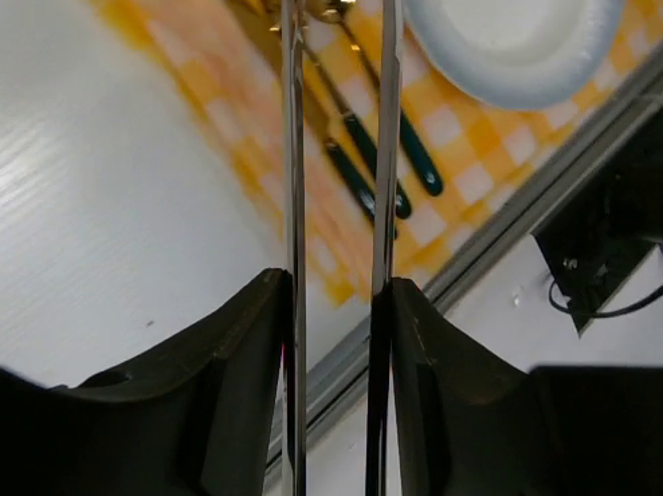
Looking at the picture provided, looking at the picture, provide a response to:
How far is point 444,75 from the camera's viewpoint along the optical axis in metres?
0.324

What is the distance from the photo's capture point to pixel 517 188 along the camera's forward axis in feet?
1.328

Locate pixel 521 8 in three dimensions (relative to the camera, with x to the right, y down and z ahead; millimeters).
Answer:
(141, -178, 376)

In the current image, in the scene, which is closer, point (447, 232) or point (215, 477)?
point (215, 477)

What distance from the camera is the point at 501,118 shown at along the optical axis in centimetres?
38.1

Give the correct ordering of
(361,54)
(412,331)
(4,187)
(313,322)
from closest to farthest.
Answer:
(412,331) < (4,187) < (361,54) < (313,322)

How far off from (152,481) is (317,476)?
347 millimetres

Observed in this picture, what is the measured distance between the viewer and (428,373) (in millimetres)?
79

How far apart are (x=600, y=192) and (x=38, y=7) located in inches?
17.10

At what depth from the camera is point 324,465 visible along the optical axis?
382 mm

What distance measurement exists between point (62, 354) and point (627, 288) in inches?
18.70

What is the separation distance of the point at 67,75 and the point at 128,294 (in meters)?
0.122

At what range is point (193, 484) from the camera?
75 millimetres

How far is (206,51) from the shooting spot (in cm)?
28.5

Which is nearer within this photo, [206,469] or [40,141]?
[206,469]

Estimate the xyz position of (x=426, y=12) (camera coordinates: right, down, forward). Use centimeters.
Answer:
(5.8, -14.5, 31.5)

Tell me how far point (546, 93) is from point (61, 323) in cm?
34.4

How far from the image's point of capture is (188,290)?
0.322 meters

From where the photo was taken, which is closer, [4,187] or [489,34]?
[4,187]

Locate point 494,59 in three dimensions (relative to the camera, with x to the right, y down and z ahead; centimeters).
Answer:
(11.4, -13.1, 35.6)

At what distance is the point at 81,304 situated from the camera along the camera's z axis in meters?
0.299

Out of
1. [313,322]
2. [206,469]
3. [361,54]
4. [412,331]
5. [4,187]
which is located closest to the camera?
[206,469]

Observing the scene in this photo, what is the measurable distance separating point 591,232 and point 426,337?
41.9 centimetres
